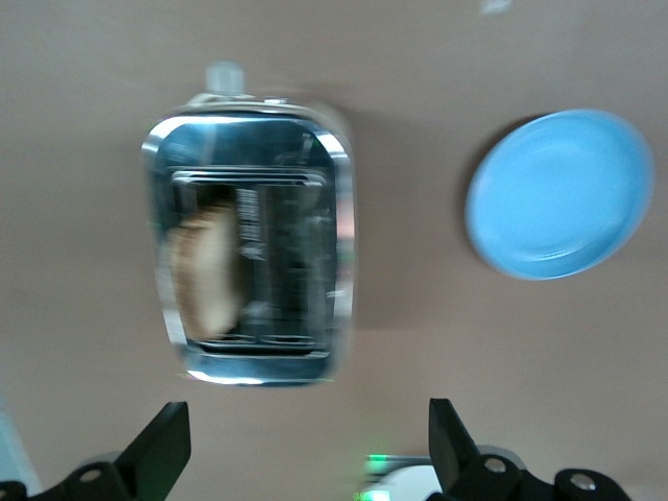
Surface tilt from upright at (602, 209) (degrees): 84°
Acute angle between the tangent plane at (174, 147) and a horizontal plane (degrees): 3°
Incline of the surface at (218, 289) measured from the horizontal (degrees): 75°
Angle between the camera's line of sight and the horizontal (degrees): 68°
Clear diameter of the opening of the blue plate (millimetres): 189 mm
